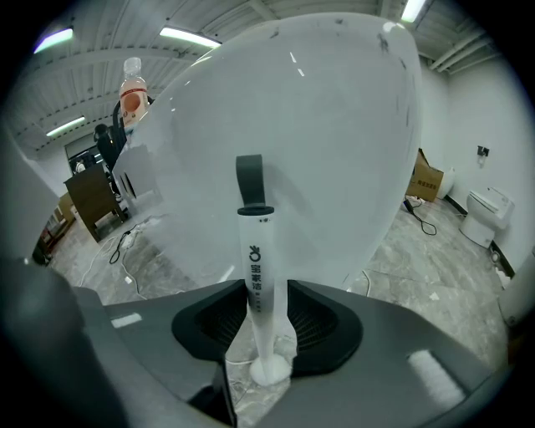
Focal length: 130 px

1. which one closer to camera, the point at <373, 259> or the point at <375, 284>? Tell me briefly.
It looks like the point at <375, 284> is nearer.
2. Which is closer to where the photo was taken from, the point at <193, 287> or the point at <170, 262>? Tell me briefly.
Should be the point at <193, 287>.
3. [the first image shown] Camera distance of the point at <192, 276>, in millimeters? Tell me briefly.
That's 493 mm.
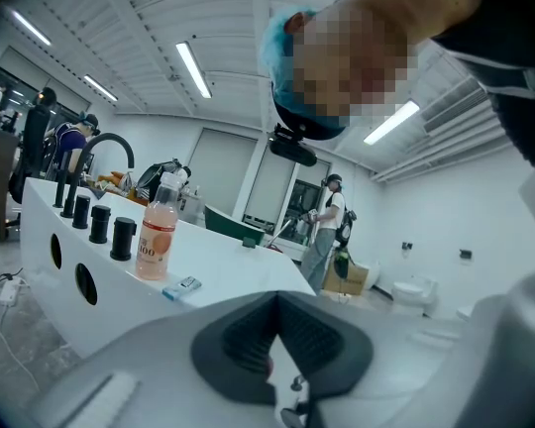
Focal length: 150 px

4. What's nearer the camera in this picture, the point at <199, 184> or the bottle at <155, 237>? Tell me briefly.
The bottle at <155, 237> is the nearer one.
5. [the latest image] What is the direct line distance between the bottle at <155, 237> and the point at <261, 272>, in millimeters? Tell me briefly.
That's roughly 348 mm.
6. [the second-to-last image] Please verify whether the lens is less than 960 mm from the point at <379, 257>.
yes
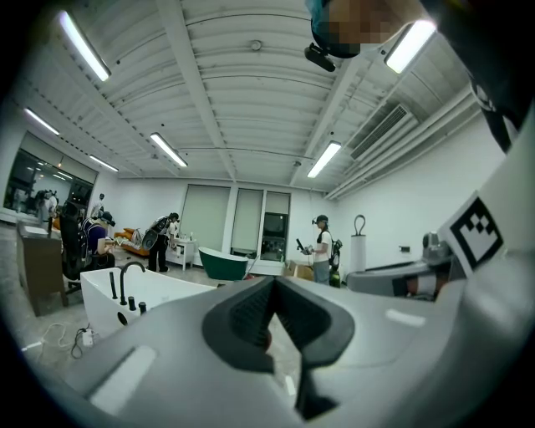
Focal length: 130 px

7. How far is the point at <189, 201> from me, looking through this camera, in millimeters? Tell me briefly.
It's 3539 mm away.
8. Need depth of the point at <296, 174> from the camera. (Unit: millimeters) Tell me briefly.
I'd estimate 2918 mm.
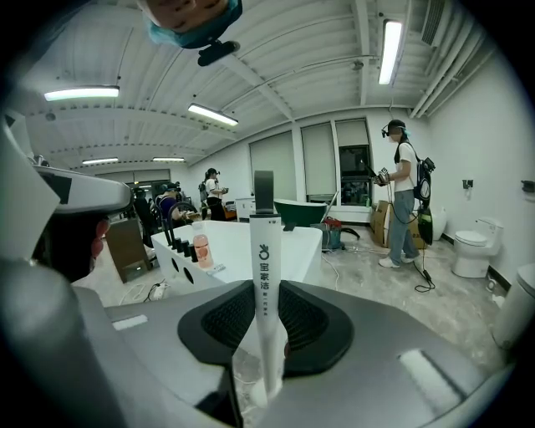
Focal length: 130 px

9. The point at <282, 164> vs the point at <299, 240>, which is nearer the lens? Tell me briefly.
The point at <299, 240> is nearer the lens.
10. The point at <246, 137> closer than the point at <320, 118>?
no
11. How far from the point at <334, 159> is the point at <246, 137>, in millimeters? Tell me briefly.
I get 2747 mm.
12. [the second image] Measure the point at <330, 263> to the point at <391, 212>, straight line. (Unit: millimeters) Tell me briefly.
I'd say 2102 mm.
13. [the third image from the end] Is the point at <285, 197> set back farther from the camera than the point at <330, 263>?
yes
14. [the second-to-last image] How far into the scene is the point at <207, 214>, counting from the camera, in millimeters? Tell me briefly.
3511 mm.
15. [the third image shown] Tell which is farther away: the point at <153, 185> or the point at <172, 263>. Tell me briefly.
The point at <153, 185> sits farther back.
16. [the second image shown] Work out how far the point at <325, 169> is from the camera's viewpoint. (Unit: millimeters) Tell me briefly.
Depth: 3388 mm.
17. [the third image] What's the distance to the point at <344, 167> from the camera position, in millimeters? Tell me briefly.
About 2548 mm from the camera.
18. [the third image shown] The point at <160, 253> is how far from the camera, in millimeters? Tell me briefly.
Maybe 2076 mm.
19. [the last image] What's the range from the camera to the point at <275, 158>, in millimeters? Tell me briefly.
It's 3375 mm away.
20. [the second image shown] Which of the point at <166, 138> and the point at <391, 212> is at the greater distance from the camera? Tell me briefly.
Farther: the point at <166, 138>
